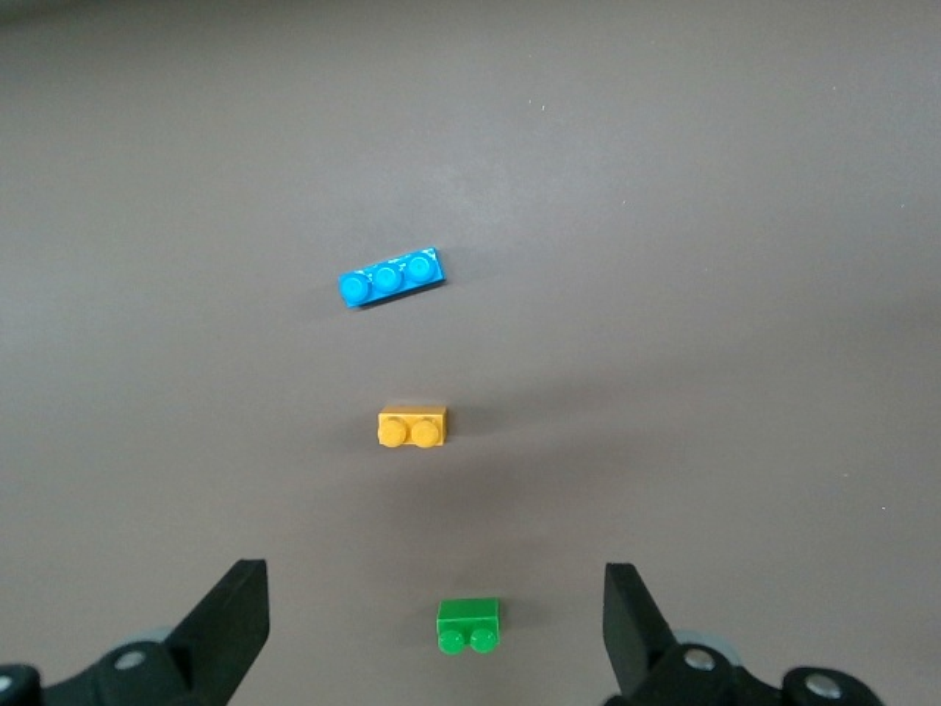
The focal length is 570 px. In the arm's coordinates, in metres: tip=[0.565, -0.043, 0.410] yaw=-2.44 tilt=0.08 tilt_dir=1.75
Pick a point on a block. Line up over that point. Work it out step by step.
Block: at (416, 271)
Spot straight below the gripper: (482, 354)
Gap right in the image ≈ -0.058 m
Gap up in the image ≈ 0.085 m
Image right, in the arm's axes = (cos(yaw), sin(yaw)) = (cos(-2.44), sin(-2.44)) = (-0.764, -0.645)
Image up, in the arm's axes = (-sin(yaw), cos(yaw)) = (0.645, -0.764)
Move = gap right × image right + gap up × image up = -0.058 × (-0.764, -0.645) + 0.085 × (0.645, -0.764) = (0.099, -0.028) m
Target = tip + move = (0.565, -0.043) + (0.099, -0.028) = (0.664, -0.071) m
Distance to move = √(0.099² + (-0.028)²) = 0.103 m
Lined up to begin with (within 0.02 m)? 0.103 ≥ 0.02, so no
